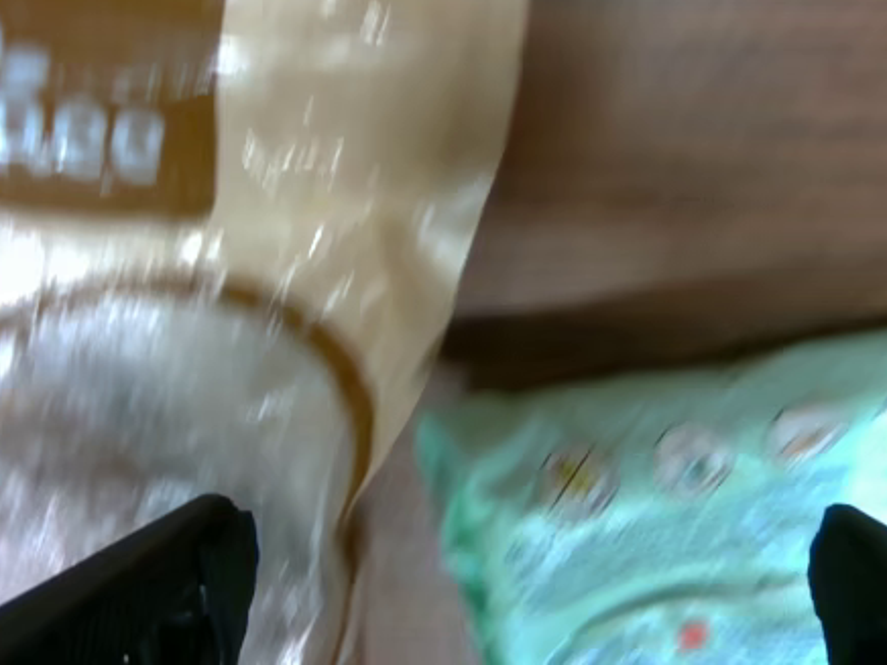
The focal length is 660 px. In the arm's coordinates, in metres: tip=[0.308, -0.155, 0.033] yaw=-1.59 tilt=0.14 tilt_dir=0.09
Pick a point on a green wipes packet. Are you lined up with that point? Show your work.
Green wipes packet: at (637, 489)
Where the gripper would land: (521, 454)
Error right in the picture ≈ 0.020 m
Error up in the picture ≈ -0.008 m
Picture right, in the arm's axes = (cos(yaw), sin(yaw)) = (cos(-1.59), sin(-1.59)) = (-0.019, -1.000)
Picture up, in the arm's axes = (-sin(yaw), cos(yaw)) = (1.000, -0.019)
Move = error right · picture right + error up · picture up = 0.020 · (-0.019, -1.000) + (-0.008) · (1.000, -0.019) = (-0.008, -0.020) m
New position = tip + move = (0.308, -0.155) + (-0.008, -0.020) = (0.300, -0.175) m
Distance to move = √((-0.008)² + (-0.020)²) = 0.022 m
Lined up (within 0.02 m)? 0.022 ≥ 0.02, so no
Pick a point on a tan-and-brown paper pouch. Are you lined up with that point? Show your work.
Tan-and-brown paper pouch: at (190, 112)
Where the gripper would land: (521, 454)
Error right in the picture ≈ -0.050 m
Error up in the picture ≈ 0.057 m
Picture right, in the arm's axes = (cos(yaw), sin(yaw)) = (cos(-1.59), sin(-1.59)) = (-0.019, -1.000)
Picture up, in the arm's axes = (-sin(yaw), cos(yaw)) = (1.000, -0.019)
Move = error right · picture right + error up · picture up = -0.050 · (-0.019, -1.000) + 0.057 · (1.000, -0.019) = (0.058, 0.049) m
New position = tip + move = (0.308, -0.155) + (0.058, 0.049) = (0.366, -0.106) m
Distance to move = √(0.058² + 0.049²) = 0.076 m
Lined up (within 0.02 m)? 0.076 ≥ 0.02, so no
